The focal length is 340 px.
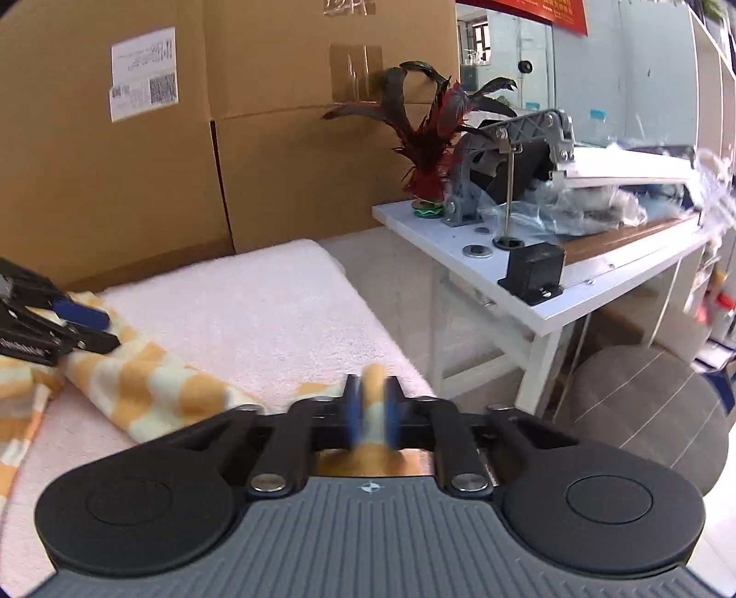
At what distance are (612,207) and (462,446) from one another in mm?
329

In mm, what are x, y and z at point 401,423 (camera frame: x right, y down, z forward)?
(8, 34, 92)

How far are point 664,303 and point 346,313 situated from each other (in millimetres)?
583

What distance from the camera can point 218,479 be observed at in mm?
54

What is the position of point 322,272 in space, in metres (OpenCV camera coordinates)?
(-0.044, -0.024, 0.295)

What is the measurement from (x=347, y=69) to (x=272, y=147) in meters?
0.124

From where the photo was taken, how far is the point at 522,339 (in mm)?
330

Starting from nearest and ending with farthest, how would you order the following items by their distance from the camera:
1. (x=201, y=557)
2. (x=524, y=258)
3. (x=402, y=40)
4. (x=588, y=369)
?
1. (x=201, y=557)
2. (x=524, y=258)
3. (x=402, y=40)
4. (x=588, y=369)

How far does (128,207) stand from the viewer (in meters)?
0.295

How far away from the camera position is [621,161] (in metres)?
0.238

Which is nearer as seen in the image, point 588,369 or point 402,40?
point 402,40

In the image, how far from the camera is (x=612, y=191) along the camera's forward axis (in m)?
0.263

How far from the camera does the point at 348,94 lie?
1.119ft

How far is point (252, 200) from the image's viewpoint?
355mm

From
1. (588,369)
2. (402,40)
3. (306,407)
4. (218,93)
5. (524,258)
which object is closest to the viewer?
(306,407)

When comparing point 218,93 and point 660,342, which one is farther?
point 660,342

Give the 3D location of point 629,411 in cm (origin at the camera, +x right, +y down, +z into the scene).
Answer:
(36.8, 16.0, 37.3)

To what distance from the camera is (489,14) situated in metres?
0.377

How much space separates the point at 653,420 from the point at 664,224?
0.899 feet

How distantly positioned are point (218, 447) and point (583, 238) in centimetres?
29.8

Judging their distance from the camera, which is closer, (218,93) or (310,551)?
(310,551)

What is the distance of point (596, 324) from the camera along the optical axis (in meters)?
0.634

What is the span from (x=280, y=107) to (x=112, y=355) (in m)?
0.287
